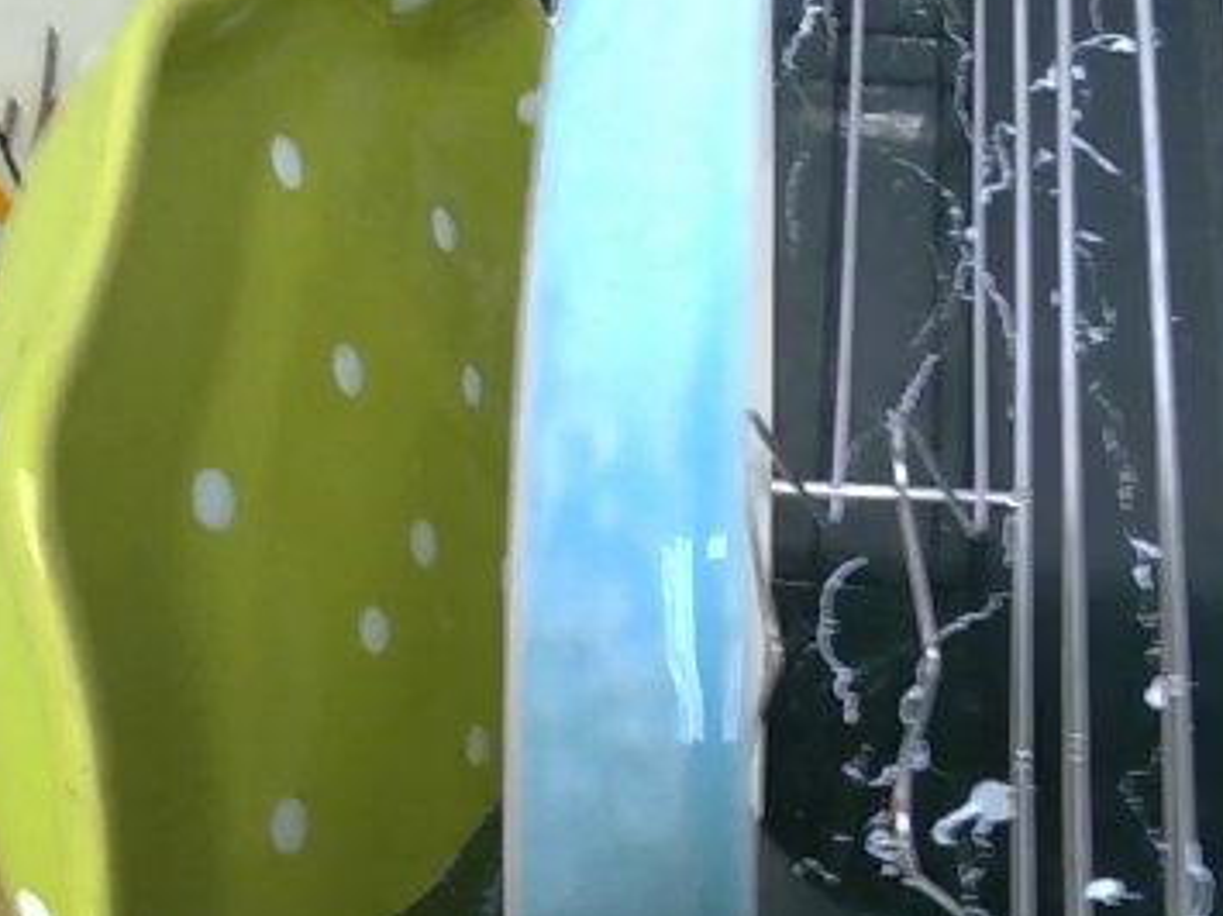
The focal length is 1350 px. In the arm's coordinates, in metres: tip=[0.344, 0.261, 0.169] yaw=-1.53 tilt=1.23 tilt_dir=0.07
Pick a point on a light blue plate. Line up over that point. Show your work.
Light blue plate: pixel (632, 625)
Where the gripper would land: (617, 824)
Gap right in the image ≈ 0.008 m
Gap up in the image ≈ -0.002 m
Image right, in the arm's axes = (cos(yaw), sin(yaw)) = (cos(-1.53), sin(-1.53)) = (0.041, -0.999)
Image up, in the arm's axes = (-sin(yaw), cos(yaw)) = (0.999, 0.041)
Move = gap right · image right + gap up · image up = 0.008 · (0.041, -0.999) + (-0.002) · (0.999, 0.041) = (-0.002, -0.008) m
New position = tip + move = (0.344, 0.261) + (-0.002, -0.008) = (0.342, 0.253) m
Length of the move = √((-0.002)² + (-0.008)²) = 0.008 m
Lined up already (within 0.02 m)? 0.008 < 0.02, so yes
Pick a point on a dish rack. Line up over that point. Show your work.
Dish rack: pixel (990, 308)
Where the gripper would land: (617, 824)
Gap right in the image ≈ 0.079 m
Gap up in the image ≈ 0.164 m
Image right, in the arm's axes = (cos(yaw), sin(yaw)) = (cos(-1.53), sin(-1.53)) = (0.041, -0.999)
Image up, in the arm's axes = (-sin(yaw), cos(yaw)) = (0.999, 0.041)
Move = gap right · image right + gap up · image up = 0.079 · (0.041, -0.999) + 0.164 · (0.999, 0.041) = (0.167, -0.072) m
New position = tip + move = (0.344, 0.261) + (0.167, -0.072) = (0.511, 0.189) m
Length of the move = √(0.167² + (-0.072)²) = 0.182 m
Lined up already (within 0.02 m)? 0.182 ≥ 0.02, so no
